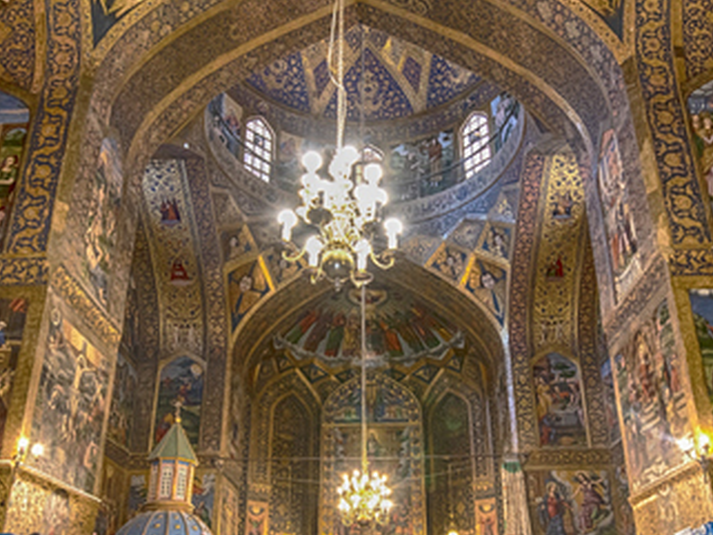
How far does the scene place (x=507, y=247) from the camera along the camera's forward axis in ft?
50.4

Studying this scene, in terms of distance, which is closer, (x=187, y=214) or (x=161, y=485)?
(x=161, y=485)

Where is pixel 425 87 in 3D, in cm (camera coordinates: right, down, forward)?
(166, -425, 1725)

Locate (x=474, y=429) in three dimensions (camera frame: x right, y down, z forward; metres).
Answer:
(3.25, 4.51, 19.08)

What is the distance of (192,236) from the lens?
49.3 feet

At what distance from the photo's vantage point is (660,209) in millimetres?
7439

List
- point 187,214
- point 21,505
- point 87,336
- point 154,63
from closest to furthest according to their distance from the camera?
1. point 21,505
2. point 87,336
3. point 154,63
4. point 187,214

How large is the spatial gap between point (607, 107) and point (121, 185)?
20.6 feet

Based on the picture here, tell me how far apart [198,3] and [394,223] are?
435 cm

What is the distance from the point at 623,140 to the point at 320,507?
1406cm

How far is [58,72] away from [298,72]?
8.76m

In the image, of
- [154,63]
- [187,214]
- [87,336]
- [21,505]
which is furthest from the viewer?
[187,214]

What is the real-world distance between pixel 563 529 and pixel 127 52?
11.5m

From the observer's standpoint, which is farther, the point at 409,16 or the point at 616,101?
the point at 409,16

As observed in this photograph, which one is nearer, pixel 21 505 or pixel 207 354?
pixel 21 505

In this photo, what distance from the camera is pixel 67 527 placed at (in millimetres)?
7222

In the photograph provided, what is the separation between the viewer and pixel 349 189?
7.54 metres

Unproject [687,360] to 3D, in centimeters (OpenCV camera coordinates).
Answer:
(314, 90, 662)

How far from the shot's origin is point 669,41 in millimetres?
8529

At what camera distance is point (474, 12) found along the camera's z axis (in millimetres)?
9877

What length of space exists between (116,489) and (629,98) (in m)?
11.9

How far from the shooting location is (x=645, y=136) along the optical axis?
799cm

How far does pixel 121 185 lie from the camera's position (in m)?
9.28
